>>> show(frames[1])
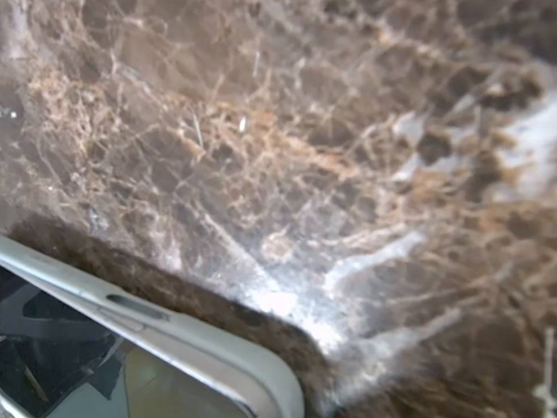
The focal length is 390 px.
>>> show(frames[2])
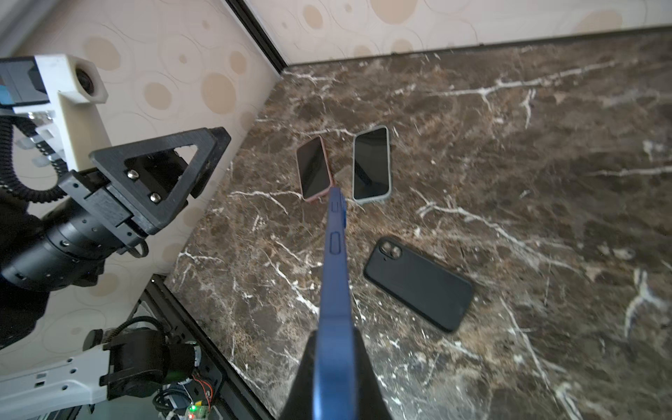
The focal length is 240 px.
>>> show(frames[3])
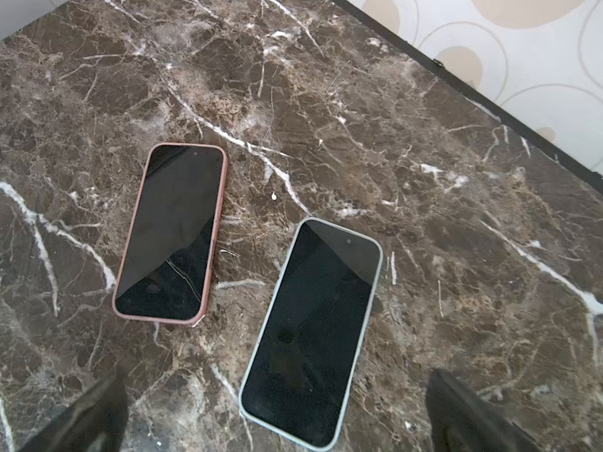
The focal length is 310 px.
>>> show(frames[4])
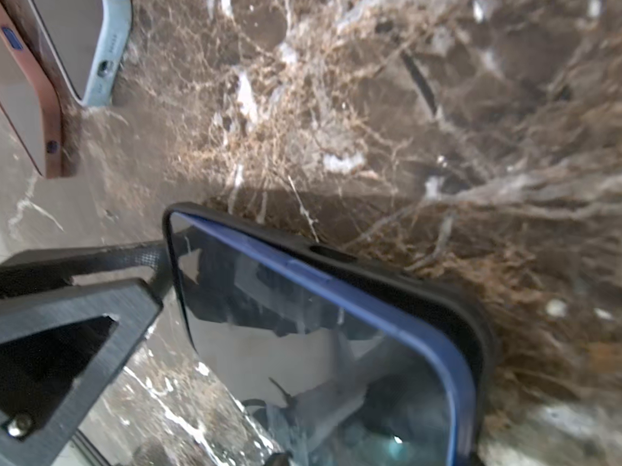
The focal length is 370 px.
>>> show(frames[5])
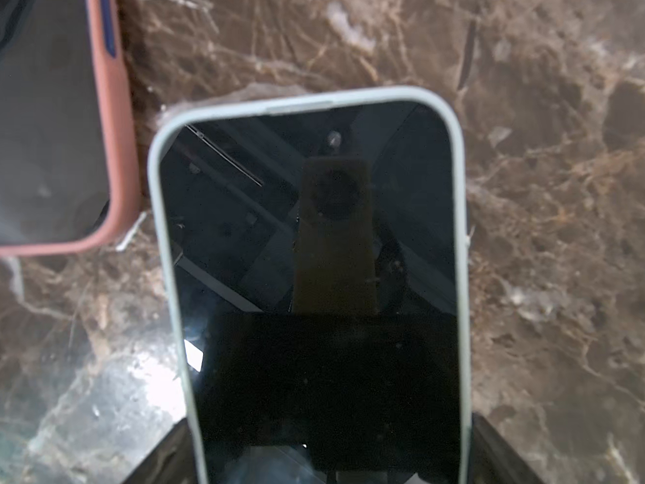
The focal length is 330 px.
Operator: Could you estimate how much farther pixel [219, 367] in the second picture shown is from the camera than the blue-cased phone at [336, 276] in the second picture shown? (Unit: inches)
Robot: Pixel [219, 367] in the second picture shown sits 14.5 in further back.
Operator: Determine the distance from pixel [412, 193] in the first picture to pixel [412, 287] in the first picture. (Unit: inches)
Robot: Looks like 0.7 in.
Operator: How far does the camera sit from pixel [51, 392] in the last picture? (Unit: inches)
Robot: It's 3.8 in away.
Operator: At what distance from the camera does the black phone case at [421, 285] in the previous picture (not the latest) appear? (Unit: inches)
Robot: 3.6 in.
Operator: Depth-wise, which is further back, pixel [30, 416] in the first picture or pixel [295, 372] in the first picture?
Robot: That's pixel [30, 416] in the first picture.
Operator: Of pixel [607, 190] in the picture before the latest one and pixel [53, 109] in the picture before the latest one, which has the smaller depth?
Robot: That's pixel [607, 190] in the picture before the latest one.
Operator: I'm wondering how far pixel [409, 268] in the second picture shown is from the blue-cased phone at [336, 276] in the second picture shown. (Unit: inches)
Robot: ~12.3 in
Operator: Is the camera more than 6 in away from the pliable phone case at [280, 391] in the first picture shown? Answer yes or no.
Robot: no
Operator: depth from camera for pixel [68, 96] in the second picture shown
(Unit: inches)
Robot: Roughly 7.1 in.
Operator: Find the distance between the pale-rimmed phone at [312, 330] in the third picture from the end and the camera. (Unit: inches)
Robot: Roughly 9.4 in.
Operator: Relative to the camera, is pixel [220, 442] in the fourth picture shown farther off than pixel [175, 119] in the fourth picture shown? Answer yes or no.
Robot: yes
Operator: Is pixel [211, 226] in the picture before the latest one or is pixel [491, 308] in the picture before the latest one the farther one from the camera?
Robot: Pixel [211, 226] in the picture before the latest one sits farther back.
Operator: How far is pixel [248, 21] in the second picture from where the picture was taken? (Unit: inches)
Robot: Looks like 27.2 in.
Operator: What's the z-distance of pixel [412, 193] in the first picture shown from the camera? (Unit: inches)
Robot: It's roughly 3.0 in from the lens.
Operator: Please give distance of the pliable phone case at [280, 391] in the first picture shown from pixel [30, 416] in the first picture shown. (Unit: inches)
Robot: It's about 4.8 in.
